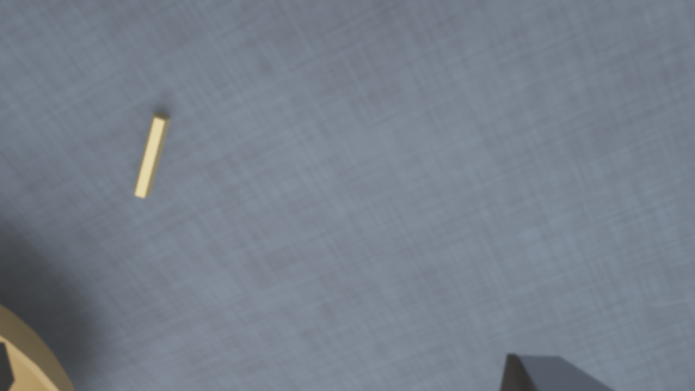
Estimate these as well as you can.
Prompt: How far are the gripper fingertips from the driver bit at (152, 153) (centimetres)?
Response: The driver bit at (152, 153) lies roughly 10.7 centimetres from the fingertips.

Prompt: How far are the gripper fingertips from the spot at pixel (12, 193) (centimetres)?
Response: The spot at pixel (12, 193) lies roughly 14.6 centimetres from the fingertips.

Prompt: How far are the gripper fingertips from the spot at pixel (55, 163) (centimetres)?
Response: The spot at pixel (55, 163) lies roughly 13.2 centimetres from the fingertips.

